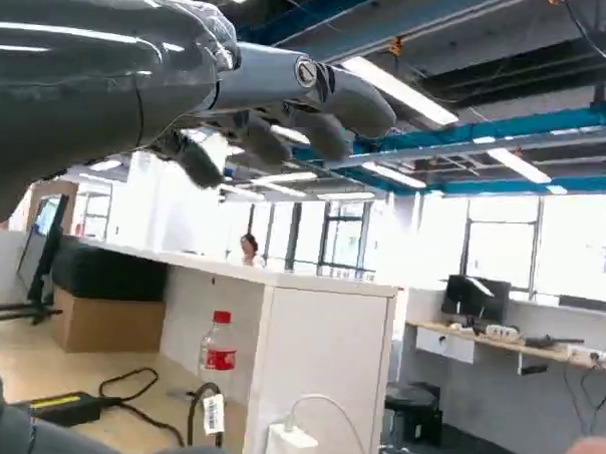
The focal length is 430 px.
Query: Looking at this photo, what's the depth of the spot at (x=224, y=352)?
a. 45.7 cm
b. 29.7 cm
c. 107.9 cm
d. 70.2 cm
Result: d.
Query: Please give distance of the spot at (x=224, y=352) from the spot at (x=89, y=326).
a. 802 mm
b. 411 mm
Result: b.
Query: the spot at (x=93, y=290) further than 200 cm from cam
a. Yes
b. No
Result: b.
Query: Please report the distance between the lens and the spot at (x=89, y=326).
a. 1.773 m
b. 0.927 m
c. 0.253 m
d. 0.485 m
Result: b.
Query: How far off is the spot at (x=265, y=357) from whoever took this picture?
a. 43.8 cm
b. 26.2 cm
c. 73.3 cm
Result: a.
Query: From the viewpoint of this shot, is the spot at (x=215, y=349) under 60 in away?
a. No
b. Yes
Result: b.
